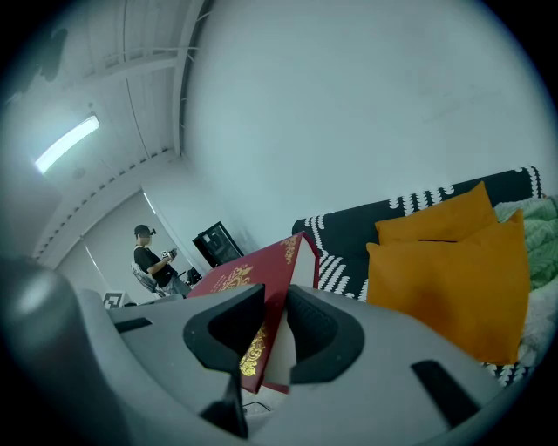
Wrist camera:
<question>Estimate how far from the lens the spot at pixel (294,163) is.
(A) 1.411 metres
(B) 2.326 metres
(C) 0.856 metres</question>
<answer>(C)</answer>
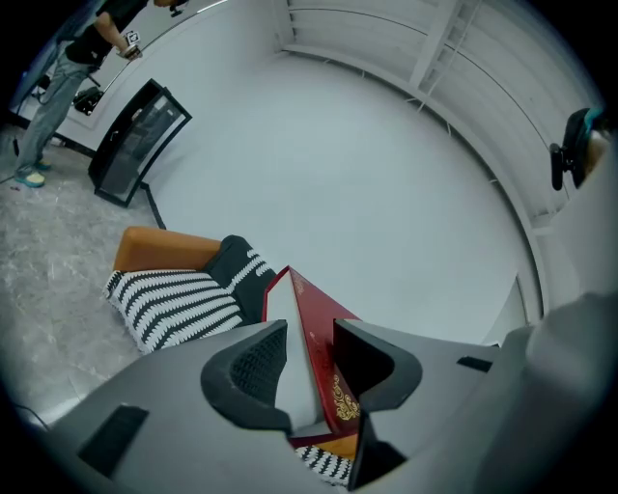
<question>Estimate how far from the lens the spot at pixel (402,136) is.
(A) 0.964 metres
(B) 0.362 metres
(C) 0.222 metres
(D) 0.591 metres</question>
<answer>(A)</answer>
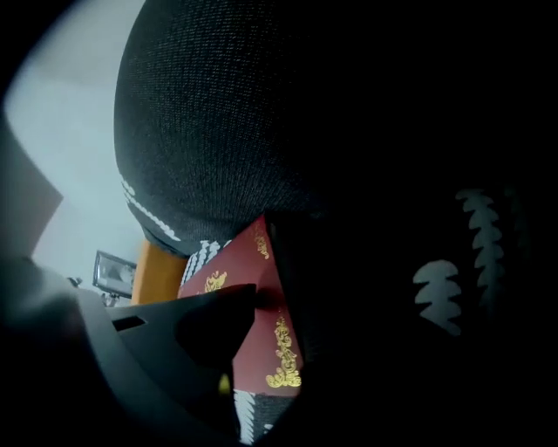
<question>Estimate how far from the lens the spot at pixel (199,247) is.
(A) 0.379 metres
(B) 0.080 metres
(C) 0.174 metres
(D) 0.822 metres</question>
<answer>(A)</answer>
